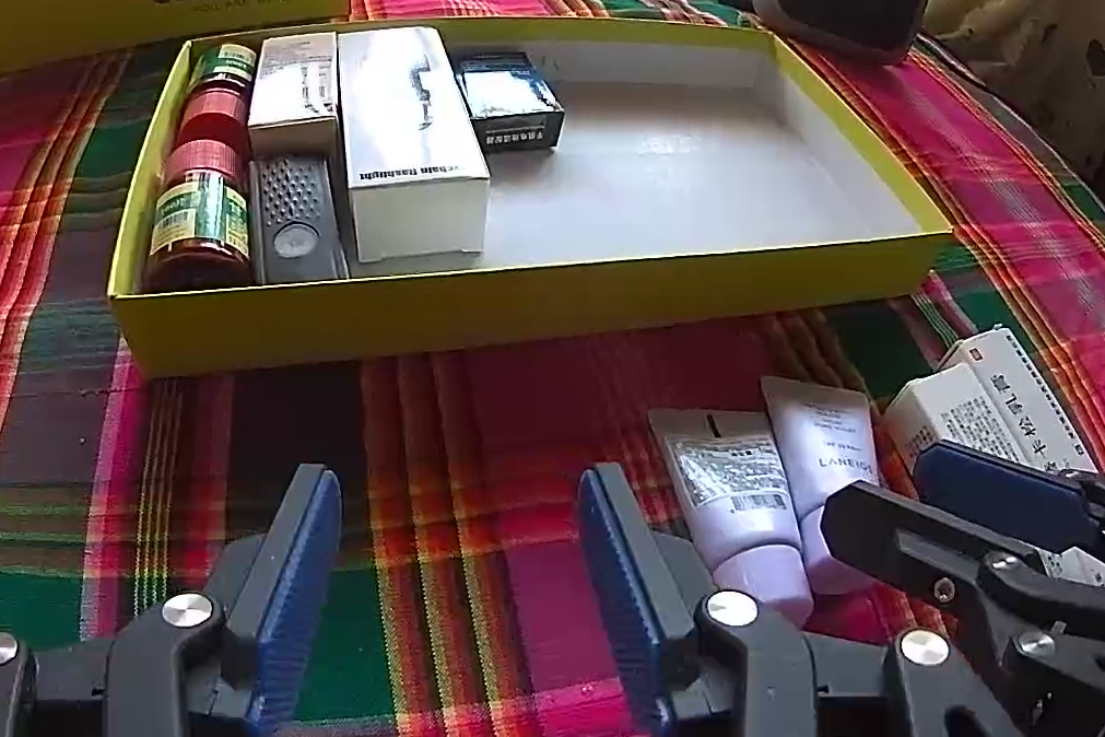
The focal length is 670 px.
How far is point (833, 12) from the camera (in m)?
0.34
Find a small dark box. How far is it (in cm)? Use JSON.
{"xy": [513, 110], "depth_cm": 24.2}
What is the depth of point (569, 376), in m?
0.19
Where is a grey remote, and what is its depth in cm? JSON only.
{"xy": [294, 240], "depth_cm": 18.5}
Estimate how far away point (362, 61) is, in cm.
23.8
